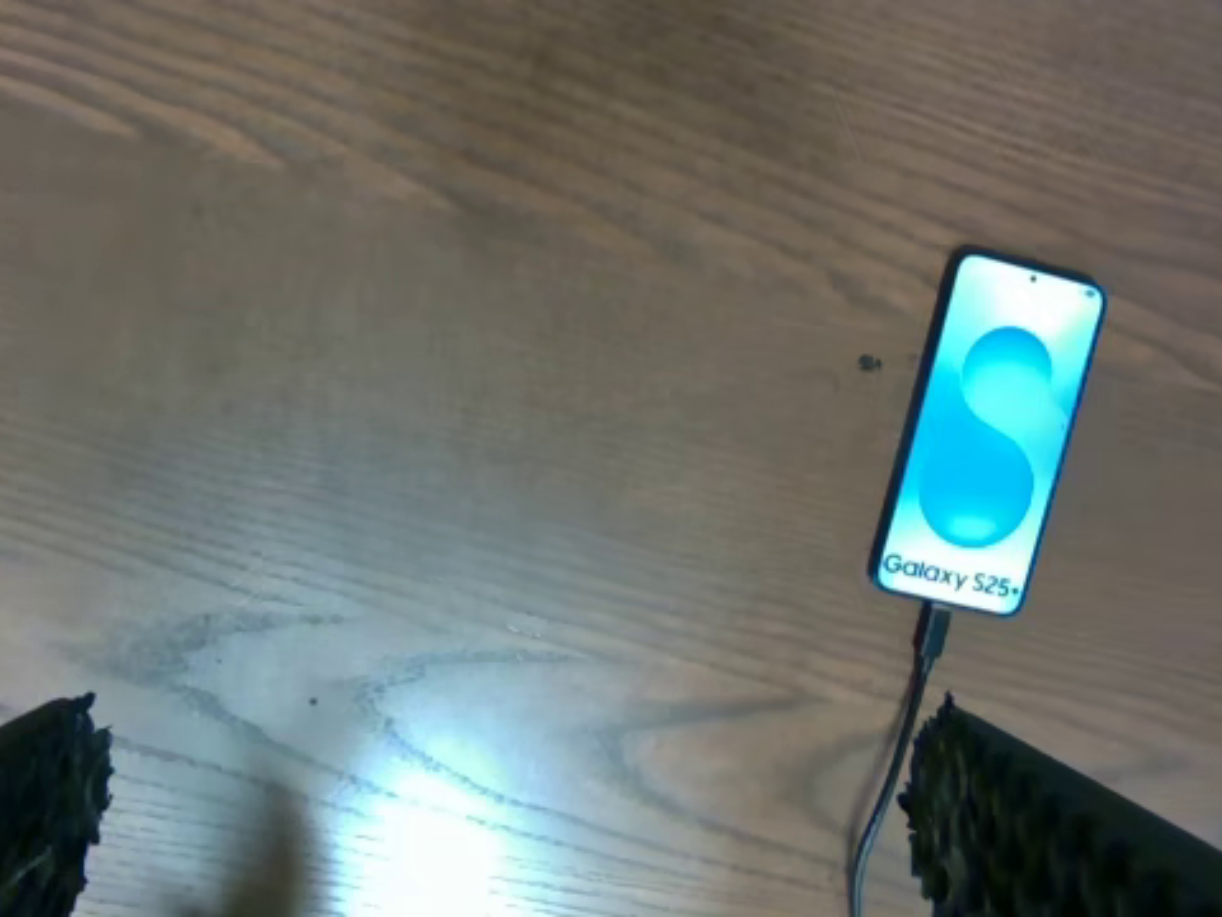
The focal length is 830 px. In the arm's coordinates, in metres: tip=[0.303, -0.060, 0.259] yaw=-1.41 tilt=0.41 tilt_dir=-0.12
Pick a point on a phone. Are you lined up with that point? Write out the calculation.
Phone: at (1011, 334)
Where the gripper would land: (436, 497)
Error right in the image ≈ 0.258 m
Error up in the image ≈ 0.076 m
Image right, in the arm's axes = (cos(yaw), sin(yaw)) = (cos(-1.41), sin(-1.41)) = (0.160, -0.987)
Image up, in the arm's axes = (-sin(yaw), cos(yaw)) = (0.987, 0.160)
Move = error right × image right + error up × image up = 0.258 × (0.160, -0.987) + 0.076 × (0.987, 0.160) = (0.116, -0.242) m
Goal = tip + move = (0.303, -0.060) + (0.116, -0.242) = (0.419, -0.302) m
Length of the move = √(0.116² + (-0.242)²) = 0.268 m
Lined up (within 0.02 m)? 0.268 ≥ 0.02, so no
